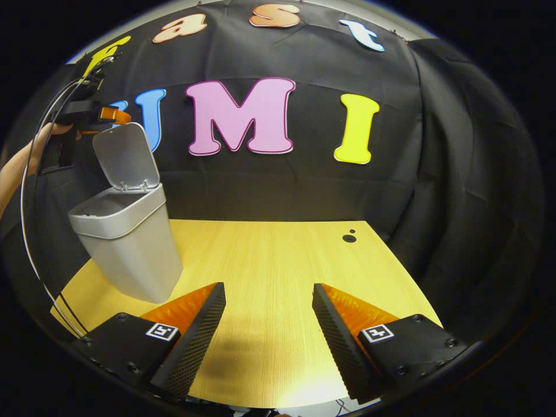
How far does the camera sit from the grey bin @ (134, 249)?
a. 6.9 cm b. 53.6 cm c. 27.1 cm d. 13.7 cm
c
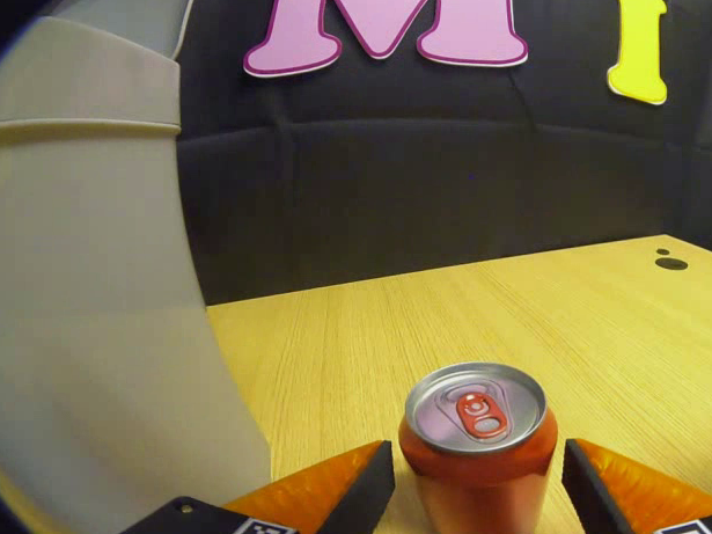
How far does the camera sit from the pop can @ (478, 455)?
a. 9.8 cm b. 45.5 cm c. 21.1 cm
a
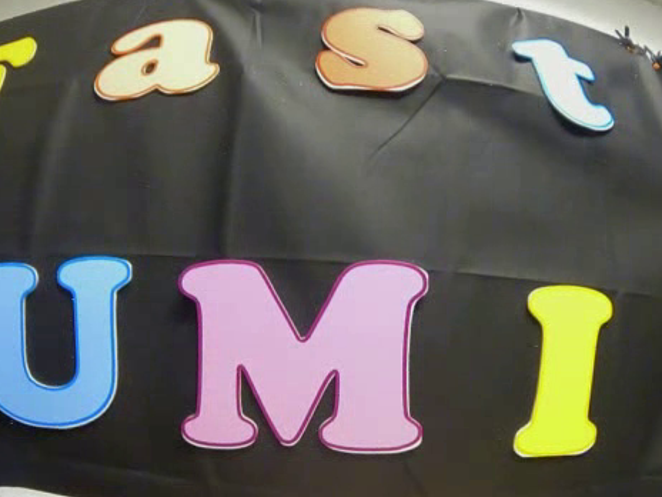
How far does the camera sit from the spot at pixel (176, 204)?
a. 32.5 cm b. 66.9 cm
b
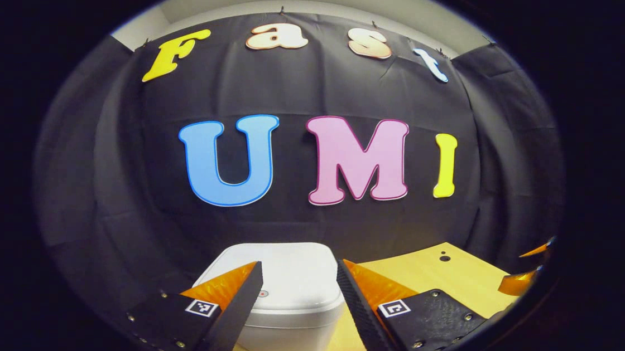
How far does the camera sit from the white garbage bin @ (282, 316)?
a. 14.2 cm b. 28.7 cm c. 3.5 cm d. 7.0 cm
a
